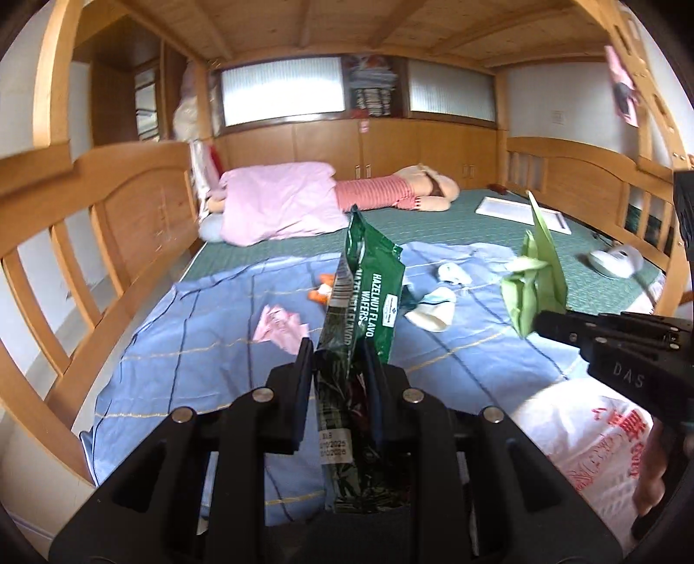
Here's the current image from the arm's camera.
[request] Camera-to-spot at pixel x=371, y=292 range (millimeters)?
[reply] Depth: 127 millimeters.
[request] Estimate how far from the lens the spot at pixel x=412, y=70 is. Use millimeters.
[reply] I'd estimate 1259 millimeters.
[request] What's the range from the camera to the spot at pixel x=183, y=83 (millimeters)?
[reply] Its depth is about 1160 millimeters.
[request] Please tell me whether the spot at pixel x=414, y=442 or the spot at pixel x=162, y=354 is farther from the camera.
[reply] Farther: the spot at pixel x=162, y=354
